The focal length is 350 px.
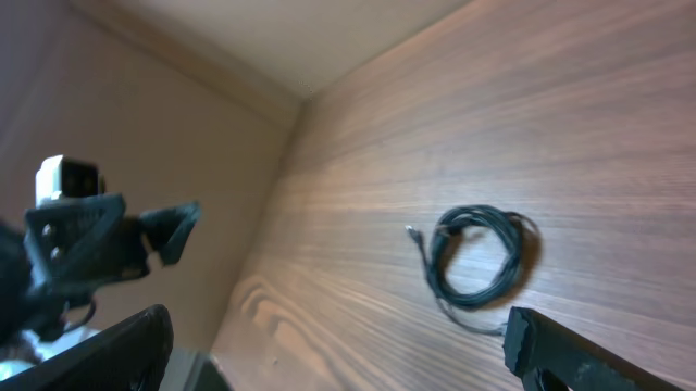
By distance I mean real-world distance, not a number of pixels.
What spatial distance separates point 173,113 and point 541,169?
0.882 meters

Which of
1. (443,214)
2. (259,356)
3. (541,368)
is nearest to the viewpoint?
(541,368)

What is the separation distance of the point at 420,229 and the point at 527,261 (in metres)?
0.159

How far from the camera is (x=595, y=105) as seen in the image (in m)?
0.353

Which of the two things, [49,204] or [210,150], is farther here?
[210,150]

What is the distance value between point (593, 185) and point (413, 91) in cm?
37.1

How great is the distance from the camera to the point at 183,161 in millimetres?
932

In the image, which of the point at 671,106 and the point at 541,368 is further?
the point at 671,106

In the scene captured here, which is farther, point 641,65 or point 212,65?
point 212,65

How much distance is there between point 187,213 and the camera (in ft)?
1.246

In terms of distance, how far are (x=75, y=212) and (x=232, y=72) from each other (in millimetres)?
809

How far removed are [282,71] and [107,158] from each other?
1.653 feet

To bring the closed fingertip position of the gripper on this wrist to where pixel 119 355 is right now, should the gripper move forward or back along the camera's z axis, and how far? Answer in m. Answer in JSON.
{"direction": "back", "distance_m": 0.022}

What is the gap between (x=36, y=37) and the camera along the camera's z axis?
789 millimetres

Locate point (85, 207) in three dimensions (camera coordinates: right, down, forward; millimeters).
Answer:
(-222, 11, 299)

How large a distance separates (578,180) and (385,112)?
40.7 centimetres

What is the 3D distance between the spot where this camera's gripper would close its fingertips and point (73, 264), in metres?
0.289

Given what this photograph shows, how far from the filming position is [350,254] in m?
0.594

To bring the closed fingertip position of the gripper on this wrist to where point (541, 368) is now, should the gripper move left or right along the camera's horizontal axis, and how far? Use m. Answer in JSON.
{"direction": "right", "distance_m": 0.047}

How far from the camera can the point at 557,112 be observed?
38.5 centimetres

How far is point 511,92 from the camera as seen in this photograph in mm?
449

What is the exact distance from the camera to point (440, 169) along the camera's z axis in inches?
19.64

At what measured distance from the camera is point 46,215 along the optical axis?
0.963 feet

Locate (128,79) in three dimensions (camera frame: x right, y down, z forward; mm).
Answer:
(-541, -289, 877)

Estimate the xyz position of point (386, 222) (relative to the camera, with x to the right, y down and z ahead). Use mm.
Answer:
(66, 43, 552)

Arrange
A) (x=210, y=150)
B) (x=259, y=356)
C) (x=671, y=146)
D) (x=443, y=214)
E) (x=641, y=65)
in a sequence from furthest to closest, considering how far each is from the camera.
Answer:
(x=210, y=150) > (x=259, y=356) > (x=443, y=214) > (x=641, y=65) > (x=671, y=146)

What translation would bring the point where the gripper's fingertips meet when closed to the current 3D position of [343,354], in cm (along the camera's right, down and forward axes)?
(-0.2, 19.8, 41.7)
